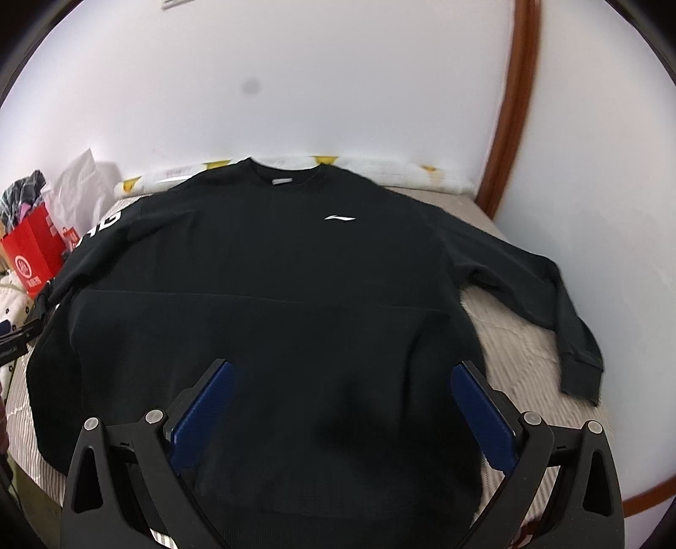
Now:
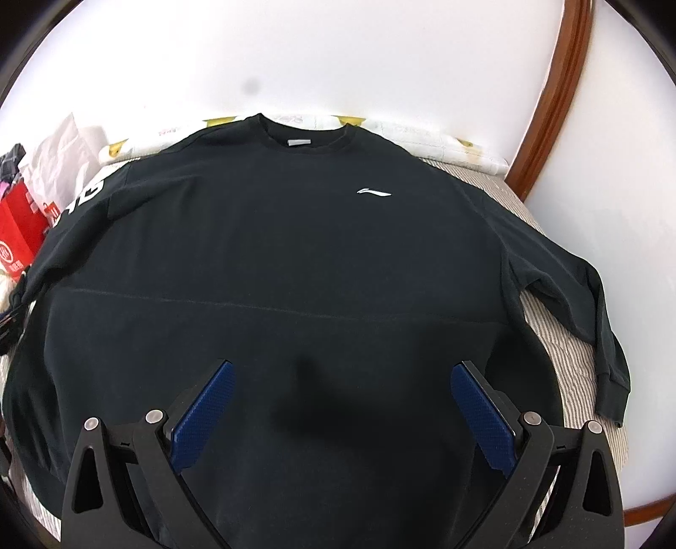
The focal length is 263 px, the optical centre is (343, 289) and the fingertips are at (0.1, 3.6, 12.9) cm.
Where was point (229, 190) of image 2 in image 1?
[224, 220]
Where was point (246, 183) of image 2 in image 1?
[237, 214]
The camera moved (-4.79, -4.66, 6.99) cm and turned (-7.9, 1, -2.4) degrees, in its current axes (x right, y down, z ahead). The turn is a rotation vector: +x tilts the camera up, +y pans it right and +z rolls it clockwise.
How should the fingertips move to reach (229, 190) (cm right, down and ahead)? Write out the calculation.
Match in image 1: (224, 220)
Lens distortion: too large to triangulate
Estimated depth: about 28.4 cm
Right of the camera: about -14.0 cm
Down from the camera: about -12.1 cm
From the fingertips = (right, down, depth) - fingertips = (-14.0, -12.1, 28.4) - (0.1, 3.6, 12.9) = (-14.1, -15.7, 15.5) cm
Between the fingers? no
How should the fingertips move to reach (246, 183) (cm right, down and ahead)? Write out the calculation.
Match in image 1: (237, 214)
Lens distortion: too large to triangulate
Estimated depth: about 29.7 cm
Right of the camera: about -12.3 cm
Down from the camera: about -13.4 cm
From the fingertips = (right, down, depth) - fingertips = (-12.3, -13.4, 29.7) - (0.1, 3.6, 12.9) = (-12.4, -17.0, 16.8) cm
Between the fingers? no
